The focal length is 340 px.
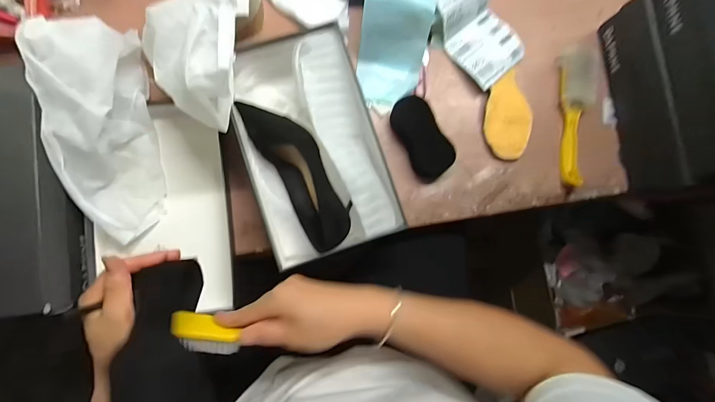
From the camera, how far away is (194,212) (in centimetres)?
49.7

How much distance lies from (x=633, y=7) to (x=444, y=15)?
29.6 centimetres

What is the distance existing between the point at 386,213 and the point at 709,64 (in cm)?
49.9

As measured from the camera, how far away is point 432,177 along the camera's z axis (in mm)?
532

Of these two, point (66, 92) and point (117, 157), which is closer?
point (66, 92)

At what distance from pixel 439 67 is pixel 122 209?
0.519 m

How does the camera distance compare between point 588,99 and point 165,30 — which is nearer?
point 165,30

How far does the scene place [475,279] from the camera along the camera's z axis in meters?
1.103

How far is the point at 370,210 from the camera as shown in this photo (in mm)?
453

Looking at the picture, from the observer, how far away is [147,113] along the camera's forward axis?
47.1 cm

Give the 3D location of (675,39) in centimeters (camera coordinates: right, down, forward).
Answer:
(50.0, -25.3, 52.9)

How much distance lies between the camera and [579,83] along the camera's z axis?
540mm

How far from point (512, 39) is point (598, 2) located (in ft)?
0.617

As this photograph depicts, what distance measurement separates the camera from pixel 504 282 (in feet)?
3.305

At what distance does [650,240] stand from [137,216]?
1112 mm

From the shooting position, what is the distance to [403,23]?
1.620 ft

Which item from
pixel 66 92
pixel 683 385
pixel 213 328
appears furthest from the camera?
pixel 683 385

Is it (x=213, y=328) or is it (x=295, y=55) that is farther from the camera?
(x=295, y=55)

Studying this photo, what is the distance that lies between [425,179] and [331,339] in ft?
1.007

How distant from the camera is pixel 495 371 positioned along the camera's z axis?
1.065ft

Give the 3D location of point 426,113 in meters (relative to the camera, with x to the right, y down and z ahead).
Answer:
(0.106, -0.133, 0.514)

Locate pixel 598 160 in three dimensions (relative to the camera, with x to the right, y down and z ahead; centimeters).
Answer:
(43.3, -7.3, 60.3)

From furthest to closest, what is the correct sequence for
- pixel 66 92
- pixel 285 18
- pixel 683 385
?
pixel 683 385, pixel 285 18, pixel 66 92
